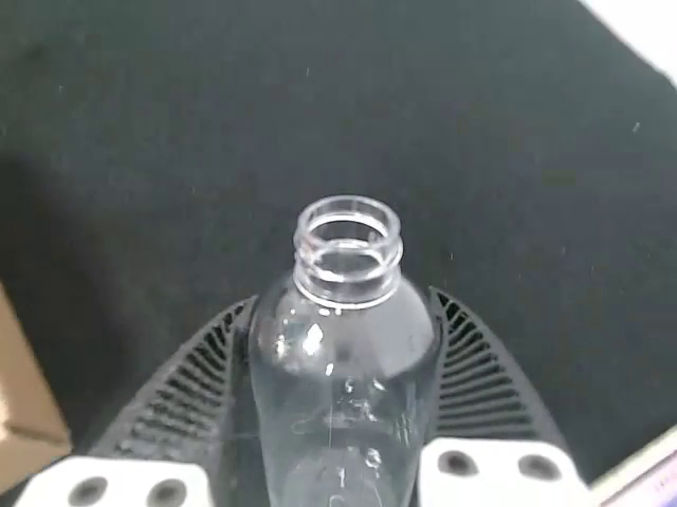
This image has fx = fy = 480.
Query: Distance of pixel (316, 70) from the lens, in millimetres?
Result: 266 millimetres.
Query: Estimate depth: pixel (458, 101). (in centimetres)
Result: 26.6 centimetres.
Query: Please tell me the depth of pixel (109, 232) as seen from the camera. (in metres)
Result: 0.214 metres.
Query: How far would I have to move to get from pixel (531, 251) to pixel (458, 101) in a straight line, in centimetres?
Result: 9.4 centimetres.
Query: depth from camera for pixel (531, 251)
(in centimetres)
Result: 23.1 centimetres.
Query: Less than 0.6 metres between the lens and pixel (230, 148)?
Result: Yes.
